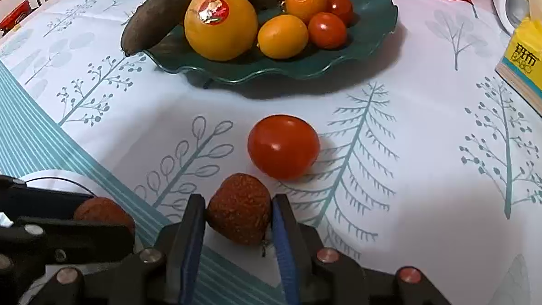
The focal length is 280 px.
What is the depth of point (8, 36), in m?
0.413
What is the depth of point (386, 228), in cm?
12.0
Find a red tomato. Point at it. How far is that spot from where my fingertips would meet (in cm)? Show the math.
Where the fingertips would meet: pixel (240, 206), depth ~ 12.9 cm
Red tomato: pixel (283, 145), depth ~ 13.1 cm
Forward = object depth - fingertip depth = 13.1 - 12.9 = 0.2 cm
Right of the fingertips ~ 2.0 cm
Down from the fingertips ~ -2.9 cm
Distance = sqrt(forward**2 + right**2 + down**2) = sqrt(0.2**2 + 2.0**2 + (-2.9)**2) = 3.5 cm
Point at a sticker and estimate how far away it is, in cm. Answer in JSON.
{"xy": [214, 11], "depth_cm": 17.4}
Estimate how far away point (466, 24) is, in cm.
21.5
